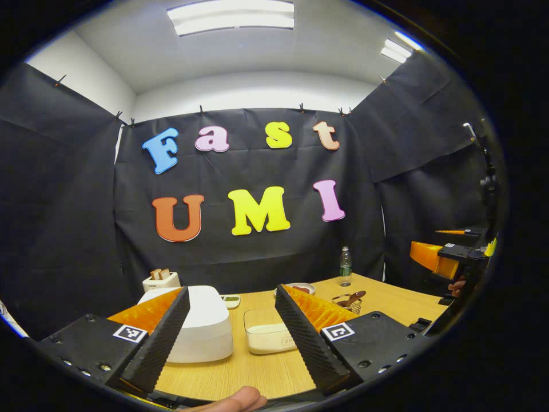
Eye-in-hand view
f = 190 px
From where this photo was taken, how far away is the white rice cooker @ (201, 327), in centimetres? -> 24.9 cm
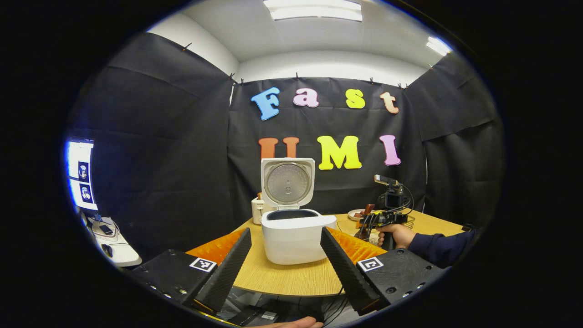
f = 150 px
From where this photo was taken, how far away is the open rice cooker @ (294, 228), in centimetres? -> 34.5 cm
